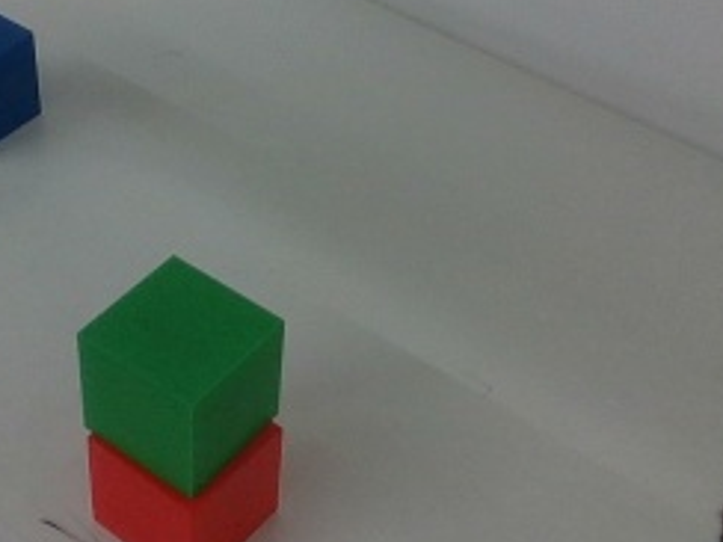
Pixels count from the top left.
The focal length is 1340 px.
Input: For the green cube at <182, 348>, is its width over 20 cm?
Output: nope
